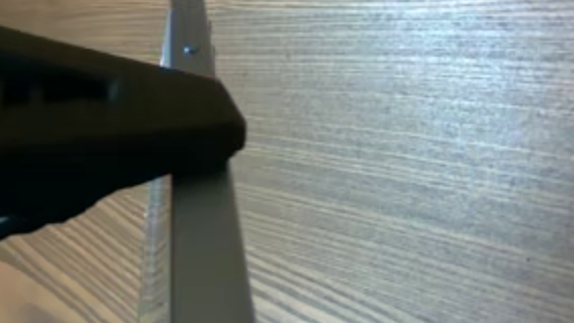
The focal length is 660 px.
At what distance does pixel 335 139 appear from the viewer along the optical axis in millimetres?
308

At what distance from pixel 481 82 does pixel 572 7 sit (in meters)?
0.04

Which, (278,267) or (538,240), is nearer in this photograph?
(538,240)

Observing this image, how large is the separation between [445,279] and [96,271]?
0.24 m

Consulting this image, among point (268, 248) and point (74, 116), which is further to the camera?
point (268, 248)

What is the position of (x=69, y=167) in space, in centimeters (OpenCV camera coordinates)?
(-2.2, 0.1, 6.4)

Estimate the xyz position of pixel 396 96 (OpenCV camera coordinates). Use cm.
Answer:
(4.3, -2.7, 29.0)

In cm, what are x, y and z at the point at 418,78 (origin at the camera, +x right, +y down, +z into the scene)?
(5.1, -3.3, 28.3)

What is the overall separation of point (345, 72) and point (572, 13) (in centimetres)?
9.2

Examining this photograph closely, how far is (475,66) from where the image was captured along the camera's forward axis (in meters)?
0.27

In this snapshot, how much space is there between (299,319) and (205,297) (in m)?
0.26

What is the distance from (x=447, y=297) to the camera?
0.27 meters

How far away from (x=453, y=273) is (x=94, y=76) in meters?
0.22

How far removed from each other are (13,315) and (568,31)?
0.43 meters

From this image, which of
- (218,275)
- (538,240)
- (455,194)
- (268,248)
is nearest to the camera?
(218,275)

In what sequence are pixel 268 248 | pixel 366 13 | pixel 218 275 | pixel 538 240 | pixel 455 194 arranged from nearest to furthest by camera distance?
pixel 218 275, pixel 538 240, pixel 455 194, pixel 366 13, pixel 268 248

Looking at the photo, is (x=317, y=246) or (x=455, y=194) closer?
(x=455, y=194)

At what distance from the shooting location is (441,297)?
270 mm

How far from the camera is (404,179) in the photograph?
0.930ft

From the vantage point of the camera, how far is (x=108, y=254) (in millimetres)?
415

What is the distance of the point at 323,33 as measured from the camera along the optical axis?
317 millimetres

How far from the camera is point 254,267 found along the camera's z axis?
33.4 centimetres

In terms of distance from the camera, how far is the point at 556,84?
25.0 cm
